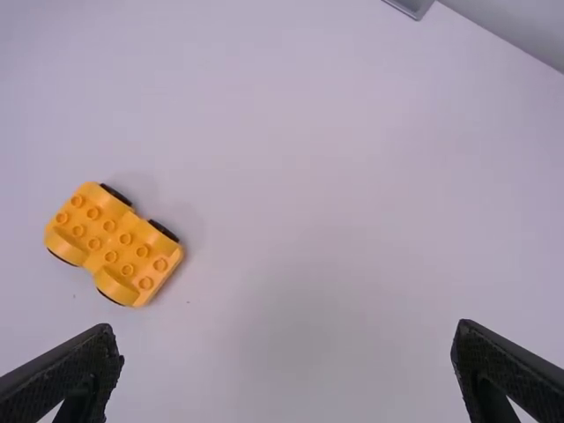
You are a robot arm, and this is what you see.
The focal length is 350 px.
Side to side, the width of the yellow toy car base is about 5.1 centimetres.
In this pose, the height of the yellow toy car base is 3.0 centimetres.
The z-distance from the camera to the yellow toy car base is 24.8 centimetres.
